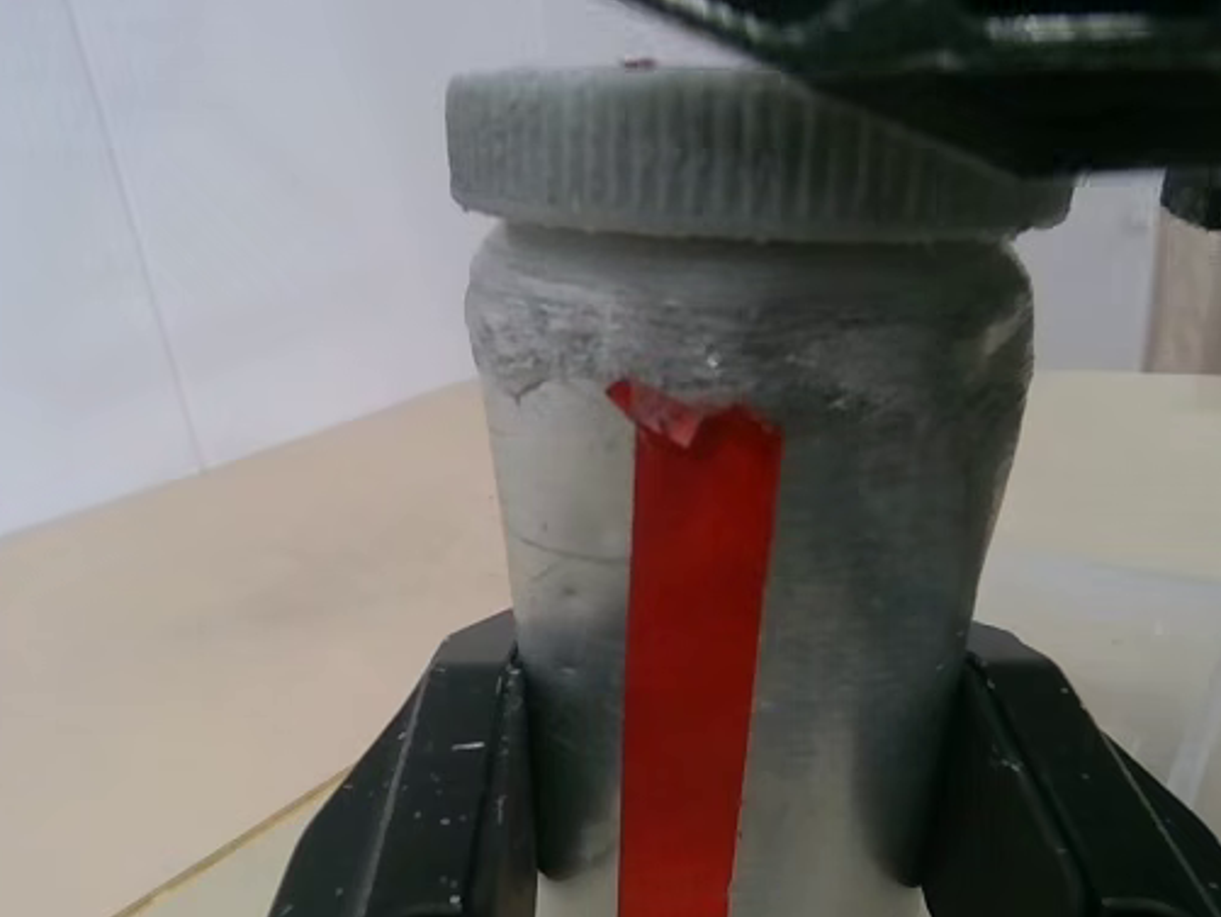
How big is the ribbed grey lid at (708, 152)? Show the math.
True size ≈ 3.4 cm
Opposite edges: (449, 141), (981, 164)
Size in the image = √((981 - 449)² + (164 - 141)²) = 532 px
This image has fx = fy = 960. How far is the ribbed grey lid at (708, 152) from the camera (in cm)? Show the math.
Distance from the camera = focal length · true size / size in the image = 960 · 3.4 / 532 = 6.1 cm
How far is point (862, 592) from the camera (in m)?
0.065
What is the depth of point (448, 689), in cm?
7.8
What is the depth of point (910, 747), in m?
0.076
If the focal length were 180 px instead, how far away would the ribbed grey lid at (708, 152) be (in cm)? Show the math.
Distance from the camera = focal length · true size / size in the image = 180 · 3.4 / 532 = 1.2 cm
